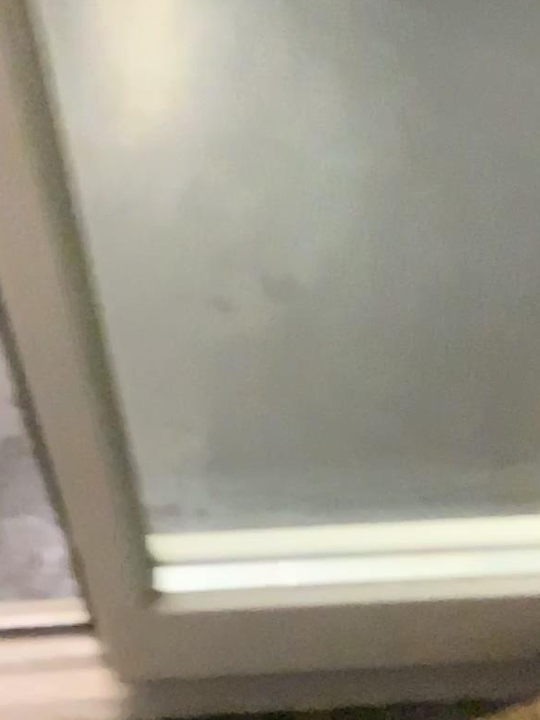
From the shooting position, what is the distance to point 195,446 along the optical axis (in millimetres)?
1394

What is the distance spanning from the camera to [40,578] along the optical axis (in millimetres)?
1365

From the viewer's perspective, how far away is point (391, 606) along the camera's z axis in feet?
3.74

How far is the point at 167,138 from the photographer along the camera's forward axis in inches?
65.3

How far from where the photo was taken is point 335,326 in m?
1.48

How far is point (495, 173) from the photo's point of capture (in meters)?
1.59

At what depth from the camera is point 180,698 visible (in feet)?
4.07

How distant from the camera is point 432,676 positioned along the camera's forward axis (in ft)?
4.00

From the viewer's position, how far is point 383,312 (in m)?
1.48
